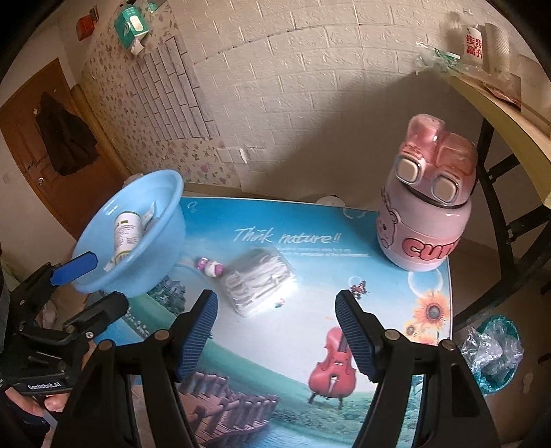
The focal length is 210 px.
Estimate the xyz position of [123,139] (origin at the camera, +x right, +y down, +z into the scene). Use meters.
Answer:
(-1.357, -0.870, 1.369)

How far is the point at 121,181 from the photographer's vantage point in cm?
187.6

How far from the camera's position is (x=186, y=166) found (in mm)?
1274

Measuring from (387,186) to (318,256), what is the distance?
0.388 feet

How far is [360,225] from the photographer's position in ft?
0.896

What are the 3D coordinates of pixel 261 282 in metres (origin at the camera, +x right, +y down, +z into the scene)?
(-0.016, 0.050, 0.230)

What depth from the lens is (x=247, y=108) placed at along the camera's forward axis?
73.5 cm

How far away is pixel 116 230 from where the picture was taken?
0.237m

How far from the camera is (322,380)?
16.3 cm

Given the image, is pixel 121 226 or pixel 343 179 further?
pixel 343 179

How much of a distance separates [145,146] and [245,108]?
1070 millimetres

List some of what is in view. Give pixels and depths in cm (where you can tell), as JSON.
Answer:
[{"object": "brown door", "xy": [31, 165]}, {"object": "white brick wall", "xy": [310, 69], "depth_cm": 50.5}, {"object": "dark coat", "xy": [64, 138]}]

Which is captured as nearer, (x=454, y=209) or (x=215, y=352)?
(x=454, y=209)

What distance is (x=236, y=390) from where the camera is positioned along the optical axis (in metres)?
0.169

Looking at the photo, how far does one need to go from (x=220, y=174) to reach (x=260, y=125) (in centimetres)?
48.5

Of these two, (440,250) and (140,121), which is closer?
(440,250)

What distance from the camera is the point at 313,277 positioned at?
24.0 cm

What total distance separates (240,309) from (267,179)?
88.2cm
